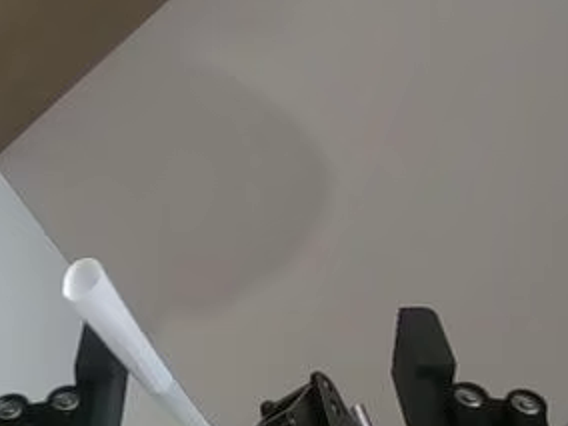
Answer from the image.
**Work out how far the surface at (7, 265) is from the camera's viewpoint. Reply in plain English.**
Maybe 69.0 centimeters.

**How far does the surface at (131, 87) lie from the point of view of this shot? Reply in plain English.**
It's 78.1 centimeters away.

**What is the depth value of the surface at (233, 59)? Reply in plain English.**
Roughly 76.0 centimeters.

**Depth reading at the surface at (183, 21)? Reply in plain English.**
About 76.7 centimeters.

